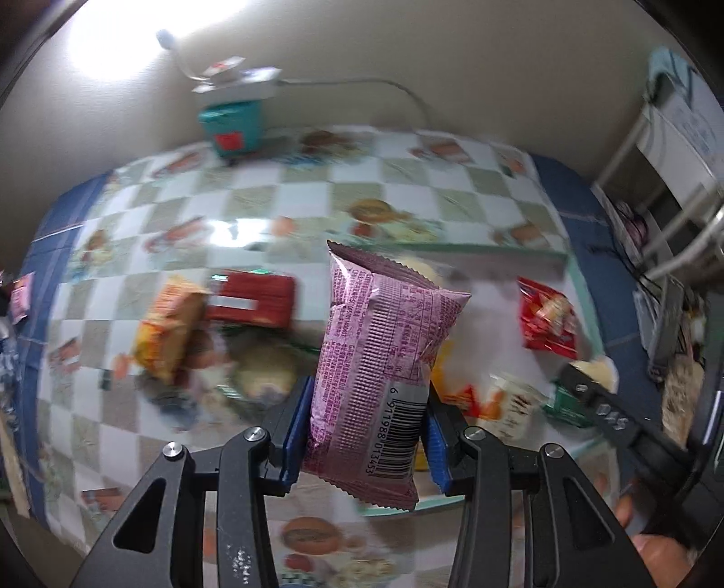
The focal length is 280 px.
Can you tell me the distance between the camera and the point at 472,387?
0.717ft

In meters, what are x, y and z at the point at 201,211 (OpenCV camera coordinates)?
(-0.204, -0.126, 0.297)

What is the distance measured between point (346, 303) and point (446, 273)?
164 millimetres

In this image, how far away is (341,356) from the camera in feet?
0.299

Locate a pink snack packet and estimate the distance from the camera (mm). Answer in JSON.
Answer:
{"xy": [380, 358], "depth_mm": 90}

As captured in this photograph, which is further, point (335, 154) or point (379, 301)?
point (335, 154)

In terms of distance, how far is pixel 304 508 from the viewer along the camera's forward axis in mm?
187

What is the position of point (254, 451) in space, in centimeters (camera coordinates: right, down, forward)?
(-3.0, 4.0, 6.9)

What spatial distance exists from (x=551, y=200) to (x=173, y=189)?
0.597 metres

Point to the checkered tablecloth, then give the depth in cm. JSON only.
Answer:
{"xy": [254, 190], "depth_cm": 31.3}

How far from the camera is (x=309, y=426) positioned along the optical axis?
0.092 metres

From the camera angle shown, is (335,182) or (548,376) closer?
(548,376)

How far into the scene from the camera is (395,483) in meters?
0.089

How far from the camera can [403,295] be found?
0.315 ft

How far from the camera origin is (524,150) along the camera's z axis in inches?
16.31

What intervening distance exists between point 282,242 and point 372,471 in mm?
251

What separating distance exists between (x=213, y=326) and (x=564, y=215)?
516 mm

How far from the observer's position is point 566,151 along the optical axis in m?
0.396

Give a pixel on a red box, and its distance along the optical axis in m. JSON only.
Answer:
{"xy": [254, 299], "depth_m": 0.202}

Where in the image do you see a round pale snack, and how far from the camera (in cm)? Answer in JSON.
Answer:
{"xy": [267, 371], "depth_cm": 21.1}

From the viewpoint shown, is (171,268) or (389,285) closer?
(389,285)

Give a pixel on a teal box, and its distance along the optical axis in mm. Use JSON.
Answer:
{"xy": [233, 127], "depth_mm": 292}

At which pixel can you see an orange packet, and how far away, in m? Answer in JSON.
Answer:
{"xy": [170, 326], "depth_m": 0.206}
